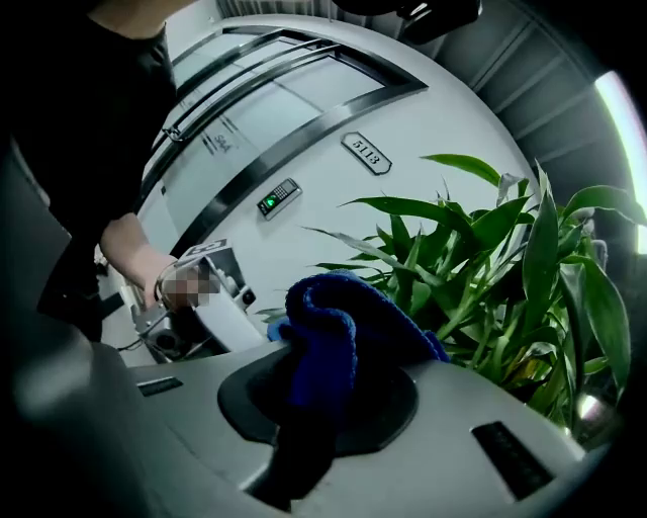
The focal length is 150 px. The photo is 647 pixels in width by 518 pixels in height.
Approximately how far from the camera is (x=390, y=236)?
286 mm

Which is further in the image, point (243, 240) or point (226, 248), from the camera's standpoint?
point (243, 240)

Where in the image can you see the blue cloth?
(344, 314)

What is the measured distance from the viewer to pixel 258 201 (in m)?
0.619

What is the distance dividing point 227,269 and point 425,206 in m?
0.273

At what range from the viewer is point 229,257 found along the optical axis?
162mm

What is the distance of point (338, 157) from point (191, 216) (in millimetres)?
839

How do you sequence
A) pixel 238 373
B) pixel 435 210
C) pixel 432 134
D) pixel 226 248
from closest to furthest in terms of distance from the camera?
1. pixel 238 373
2. pixel 226 248
3. pixel 435 210
4. pixel 432 134

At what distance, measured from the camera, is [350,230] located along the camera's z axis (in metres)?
0.598

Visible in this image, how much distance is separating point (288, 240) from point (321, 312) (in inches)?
22.13

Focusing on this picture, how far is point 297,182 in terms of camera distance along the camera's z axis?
615 mm

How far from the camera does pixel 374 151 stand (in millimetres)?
601

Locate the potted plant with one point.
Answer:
(505, 283)

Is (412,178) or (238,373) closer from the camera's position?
(238,373)

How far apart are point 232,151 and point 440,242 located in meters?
1.035

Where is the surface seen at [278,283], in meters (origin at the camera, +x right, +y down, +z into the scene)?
(-0.186, 0.101, 0.603)

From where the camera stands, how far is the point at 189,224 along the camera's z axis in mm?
686

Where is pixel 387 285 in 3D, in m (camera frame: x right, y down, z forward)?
(0.116, 0.049, 0.265)

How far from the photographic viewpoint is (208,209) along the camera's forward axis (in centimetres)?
64.2
